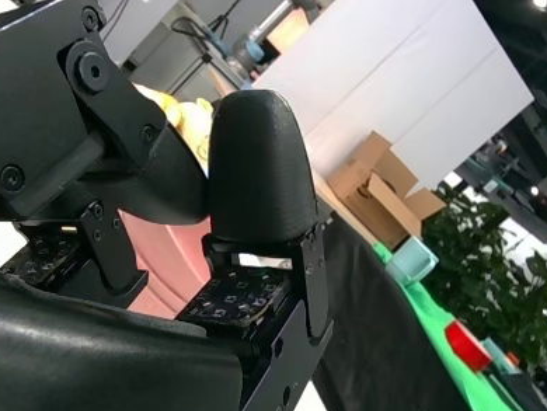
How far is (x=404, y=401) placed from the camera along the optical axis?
923 millimetres

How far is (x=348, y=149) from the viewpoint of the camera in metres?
2.31

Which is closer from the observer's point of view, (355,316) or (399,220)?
(355,316)

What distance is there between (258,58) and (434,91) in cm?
73.6

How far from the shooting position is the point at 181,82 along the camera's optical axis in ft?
6.88

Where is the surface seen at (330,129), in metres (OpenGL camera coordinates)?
(0.226, 0.303, -2.250)

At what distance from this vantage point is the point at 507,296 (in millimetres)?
3508

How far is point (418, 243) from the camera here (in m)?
1.13

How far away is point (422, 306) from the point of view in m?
1.09

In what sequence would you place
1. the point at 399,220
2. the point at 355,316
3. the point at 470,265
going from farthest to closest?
the point at 470,265
the point at 399,220
the point at 355,316

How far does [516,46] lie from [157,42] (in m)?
2.94

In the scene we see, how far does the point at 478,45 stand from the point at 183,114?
1.82 m

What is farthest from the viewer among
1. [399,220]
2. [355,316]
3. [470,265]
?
[470,265]

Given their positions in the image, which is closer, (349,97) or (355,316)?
(355,316)

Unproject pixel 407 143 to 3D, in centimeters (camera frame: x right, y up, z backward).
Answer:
(56.6, 26.0, -238.1)

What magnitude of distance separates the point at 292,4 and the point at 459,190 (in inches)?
86.04

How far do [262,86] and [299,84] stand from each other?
14.6cm

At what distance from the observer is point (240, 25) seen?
4194 millimetres

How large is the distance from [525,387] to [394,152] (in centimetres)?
126.7

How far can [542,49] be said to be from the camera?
14.394 feet

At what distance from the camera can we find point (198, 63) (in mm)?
2110

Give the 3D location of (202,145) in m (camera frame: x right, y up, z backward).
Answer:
(-0.103, 0.087, -0.805)
